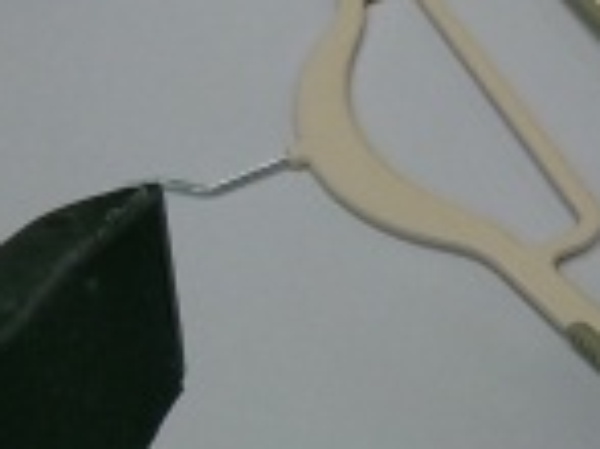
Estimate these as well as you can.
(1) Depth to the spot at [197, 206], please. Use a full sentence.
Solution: The camera is separated from the spot at [197, 206] by 291 mm.
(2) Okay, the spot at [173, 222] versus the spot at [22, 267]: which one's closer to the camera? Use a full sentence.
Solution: When the spot at [173, 222] and the spot at [22, 267] are compared by distance to the camera, the closer is the spot at [22, 267].
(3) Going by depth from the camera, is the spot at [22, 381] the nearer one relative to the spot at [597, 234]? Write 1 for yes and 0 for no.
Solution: 1
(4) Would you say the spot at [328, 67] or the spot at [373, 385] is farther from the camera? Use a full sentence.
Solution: In terms of distance to the camera, between the spot at [328, 67] and the spot at [373, 385] the larger belongs to the spot at [328, 67].
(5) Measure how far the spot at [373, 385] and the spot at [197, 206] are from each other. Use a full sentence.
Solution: The distance of the spot at [373, 385] from the spot at [197, 206] is about 90 mm.
